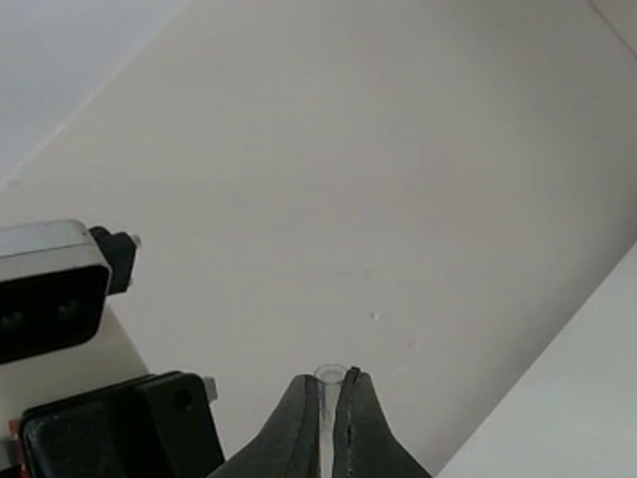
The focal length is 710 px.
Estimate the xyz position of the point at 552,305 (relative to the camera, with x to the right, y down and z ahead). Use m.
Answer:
(0.286, 0.082, 0.842)

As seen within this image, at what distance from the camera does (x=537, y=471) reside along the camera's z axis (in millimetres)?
645

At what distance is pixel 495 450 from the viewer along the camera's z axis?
28.45 inches

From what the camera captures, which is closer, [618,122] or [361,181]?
[361,181]

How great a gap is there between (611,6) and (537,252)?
30.4 centimetres

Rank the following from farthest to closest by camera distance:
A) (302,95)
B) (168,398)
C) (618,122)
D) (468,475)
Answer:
(618,122) > (302,95) > (468,475) > (168,398)

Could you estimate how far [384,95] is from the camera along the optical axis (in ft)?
2.649

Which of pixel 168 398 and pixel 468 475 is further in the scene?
pixel 468 475

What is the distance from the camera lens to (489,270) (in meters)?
0.828

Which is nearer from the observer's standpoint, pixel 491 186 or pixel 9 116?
pixel 9 116

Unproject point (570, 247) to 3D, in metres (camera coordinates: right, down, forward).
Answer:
(0.308, 0.010, 0.847)

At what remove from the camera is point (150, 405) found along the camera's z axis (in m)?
0.232

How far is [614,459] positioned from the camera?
580mm

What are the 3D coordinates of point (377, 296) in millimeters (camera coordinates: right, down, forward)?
(68, 67, 803)

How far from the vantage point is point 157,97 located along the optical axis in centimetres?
76.3

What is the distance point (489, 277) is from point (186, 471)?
0.649m

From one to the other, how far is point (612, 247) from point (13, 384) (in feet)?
2.567

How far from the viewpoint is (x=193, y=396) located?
0.795ft

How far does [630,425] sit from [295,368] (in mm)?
356

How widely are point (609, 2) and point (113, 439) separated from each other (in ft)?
2.665

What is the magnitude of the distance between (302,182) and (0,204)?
0.309 m

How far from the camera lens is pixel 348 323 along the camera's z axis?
79.6cm

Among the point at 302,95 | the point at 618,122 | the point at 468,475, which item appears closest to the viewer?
the point at 468,475
